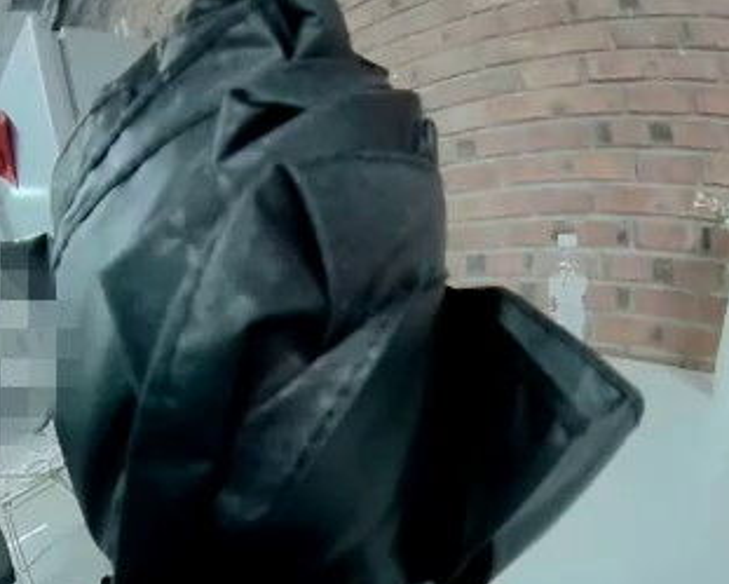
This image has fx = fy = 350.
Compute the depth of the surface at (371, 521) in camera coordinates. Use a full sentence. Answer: The camera is separated from the surface at (371, 521) by 6.7 centimetres.
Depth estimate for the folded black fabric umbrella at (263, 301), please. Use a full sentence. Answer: In this image, the depth of the folded black fabric umbrella at (263, 301) is roughly 6.4 centimetres.
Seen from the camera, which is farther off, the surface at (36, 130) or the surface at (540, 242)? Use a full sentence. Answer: Between the surface at (36, 130) and the surface at (540, 242), the greater distance from the camera belongs to the surface at (540, 242).
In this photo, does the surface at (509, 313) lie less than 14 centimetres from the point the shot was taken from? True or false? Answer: true
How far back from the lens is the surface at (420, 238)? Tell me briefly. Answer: The surface at (420, 238) is at a depth of 8.8 centimetres.
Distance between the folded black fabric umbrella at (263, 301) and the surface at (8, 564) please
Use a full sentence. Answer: From the folded black fabric umbrella at (263, 301) to the surface at (8, 564) it is 108.7 centimetres.
